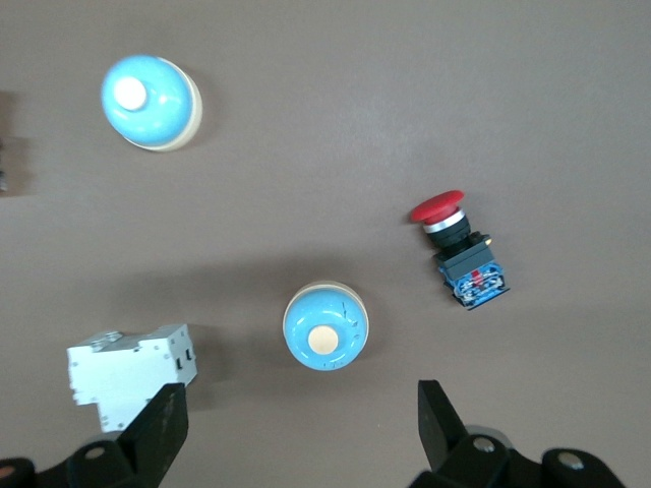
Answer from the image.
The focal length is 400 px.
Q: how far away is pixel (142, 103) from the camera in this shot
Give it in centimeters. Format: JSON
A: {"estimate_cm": 25.1}
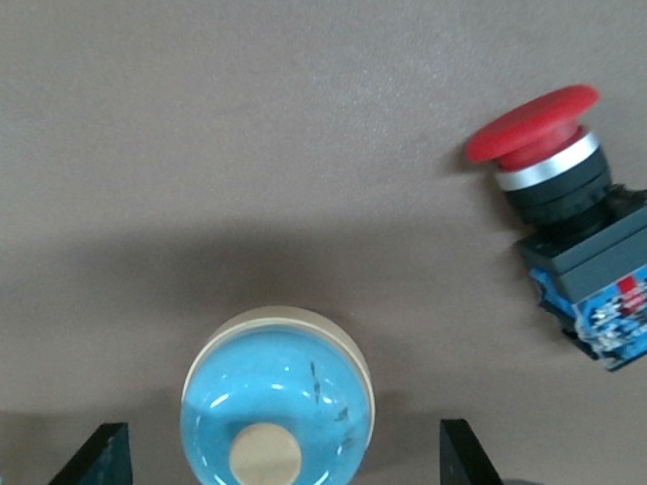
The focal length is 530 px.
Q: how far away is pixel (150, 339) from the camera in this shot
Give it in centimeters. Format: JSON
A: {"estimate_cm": 18.2}
